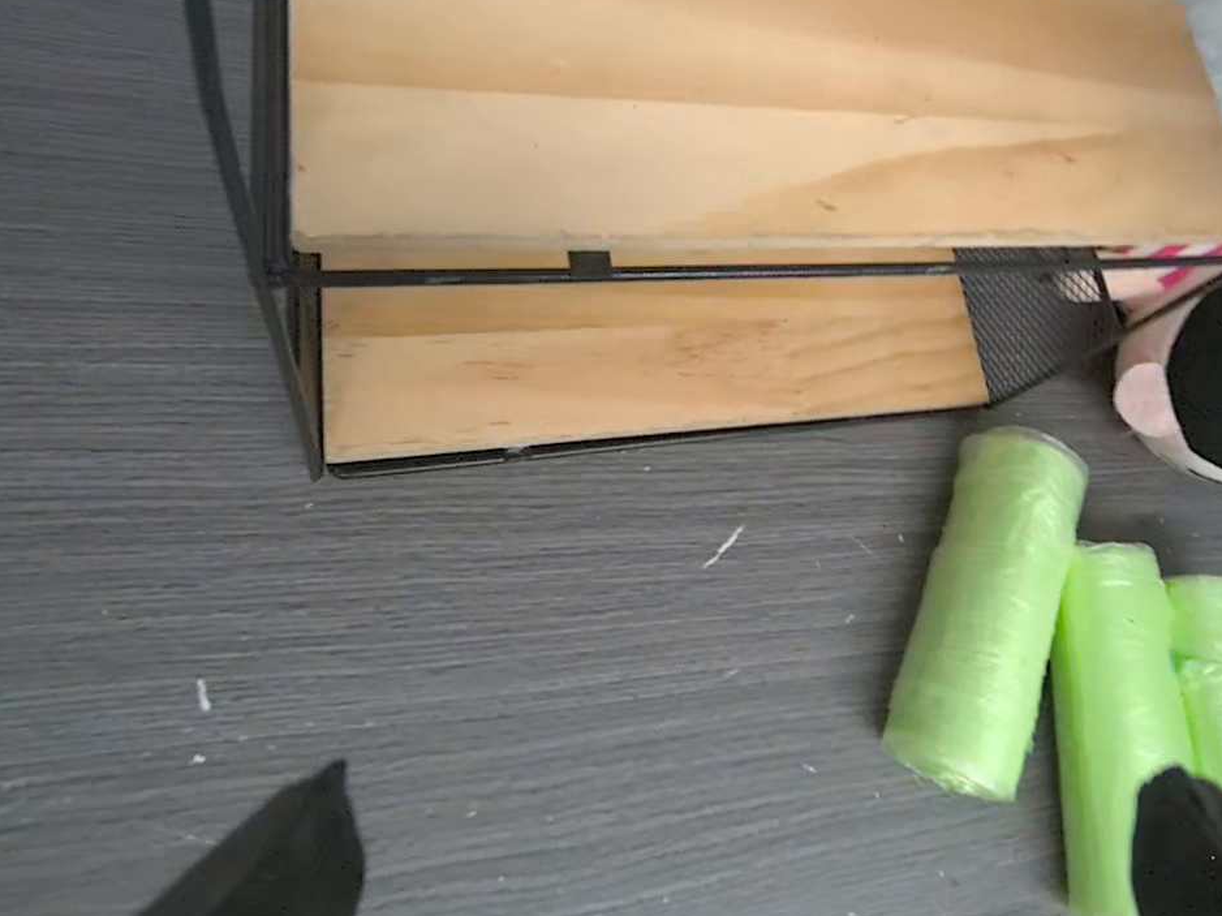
How long is the green roll at column 971, row 676 physically?
139 millimeters
I need the width of the green roll at column 971, row 676.
53 millimeters
